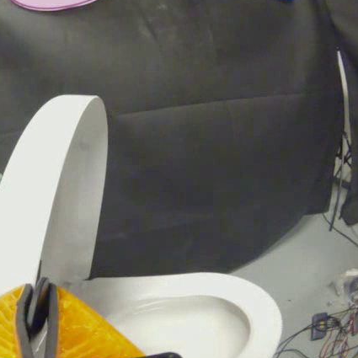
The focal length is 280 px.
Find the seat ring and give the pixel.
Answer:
[241,306]

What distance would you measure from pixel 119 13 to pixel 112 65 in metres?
0.156

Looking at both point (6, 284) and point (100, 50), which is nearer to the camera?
point (6, 284)

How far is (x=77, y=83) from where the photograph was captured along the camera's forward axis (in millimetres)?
550

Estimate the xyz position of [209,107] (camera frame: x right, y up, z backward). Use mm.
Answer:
(89, 199, -683)

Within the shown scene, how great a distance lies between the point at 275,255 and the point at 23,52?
1.149 metres

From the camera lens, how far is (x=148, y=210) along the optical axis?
0.714 meters

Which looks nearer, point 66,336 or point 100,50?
point 66,336

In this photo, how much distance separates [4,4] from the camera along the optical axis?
0.421 meters

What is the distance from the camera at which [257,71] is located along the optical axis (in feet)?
2.348

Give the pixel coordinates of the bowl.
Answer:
[180, 327]

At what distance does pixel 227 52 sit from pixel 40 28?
471 millimetres

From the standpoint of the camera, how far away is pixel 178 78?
0.632 metres

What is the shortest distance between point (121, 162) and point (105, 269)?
0.363m

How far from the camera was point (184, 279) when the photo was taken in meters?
0.478

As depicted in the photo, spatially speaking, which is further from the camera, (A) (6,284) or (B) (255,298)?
(B) (255,298)

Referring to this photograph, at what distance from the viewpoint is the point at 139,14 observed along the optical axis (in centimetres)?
55.2

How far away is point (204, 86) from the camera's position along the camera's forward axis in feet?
2.176

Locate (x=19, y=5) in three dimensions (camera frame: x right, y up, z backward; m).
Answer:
(-0.294, 0.467, -0.437)

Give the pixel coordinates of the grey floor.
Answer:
(299, 264)
